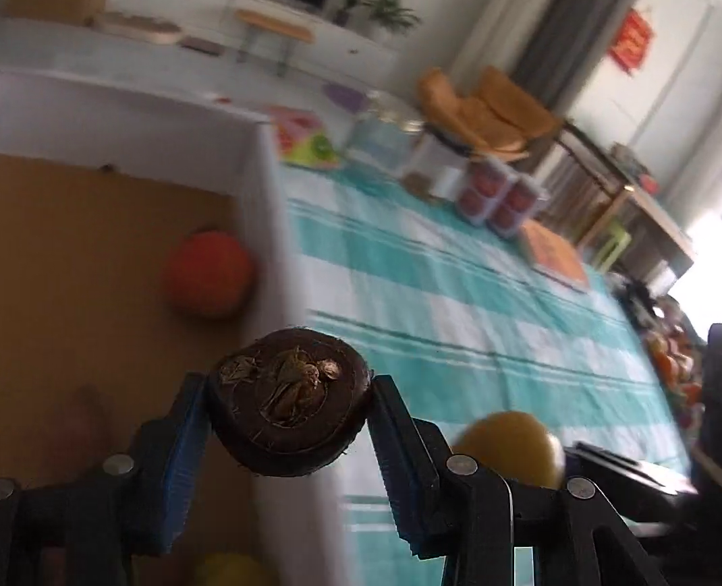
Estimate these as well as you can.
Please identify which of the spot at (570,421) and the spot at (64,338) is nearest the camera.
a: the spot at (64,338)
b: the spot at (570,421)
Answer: a
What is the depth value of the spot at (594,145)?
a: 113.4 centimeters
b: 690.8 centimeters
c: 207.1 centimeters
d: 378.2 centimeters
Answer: c
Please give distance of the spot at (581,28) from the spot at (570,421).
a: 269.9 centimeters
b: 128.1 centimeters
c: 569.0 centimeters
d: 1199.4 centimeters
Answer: a
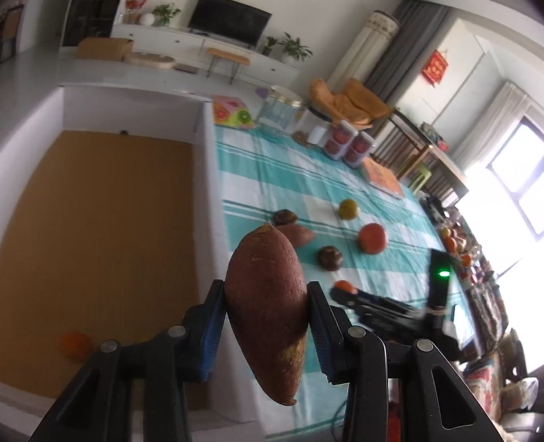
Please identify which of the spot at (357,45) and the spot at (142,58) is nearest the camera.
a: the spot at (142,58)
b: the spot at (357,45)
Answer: a
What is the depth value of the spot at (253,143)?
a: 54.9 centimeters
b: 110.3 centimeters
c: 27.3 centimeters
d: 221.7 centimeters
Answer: a
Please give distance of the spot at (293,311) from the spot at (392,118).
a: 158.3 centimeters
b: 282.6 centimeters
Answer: b
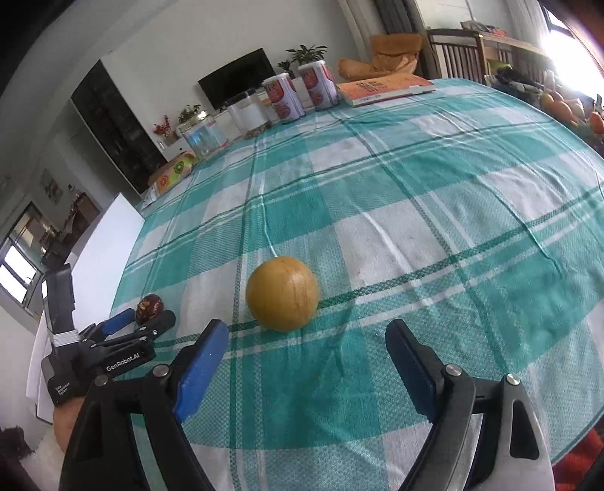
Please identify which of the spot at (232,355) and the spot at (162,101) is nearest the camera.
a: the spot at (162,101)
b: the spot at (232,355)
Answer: b
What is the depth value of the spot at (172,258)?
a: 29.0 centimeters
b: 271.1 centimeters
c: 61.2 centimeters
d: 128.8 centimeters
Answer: a
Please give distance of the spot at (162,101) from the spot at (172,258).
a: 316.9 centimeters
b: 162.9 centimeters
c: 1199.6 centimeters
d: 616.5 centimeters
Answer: a
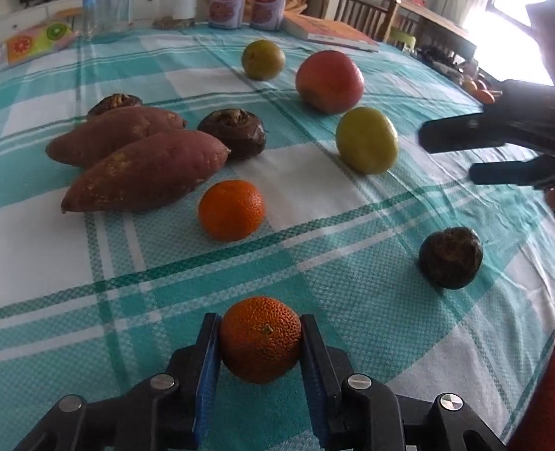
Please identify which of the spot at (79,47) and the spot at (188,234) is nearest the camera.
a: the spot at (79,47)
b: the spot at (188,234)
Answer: b
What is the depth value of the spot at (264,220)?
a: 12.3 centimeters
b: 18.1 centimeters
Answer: b
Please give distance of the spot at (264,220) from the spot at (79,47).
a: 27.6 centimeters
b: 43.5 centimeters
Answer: b
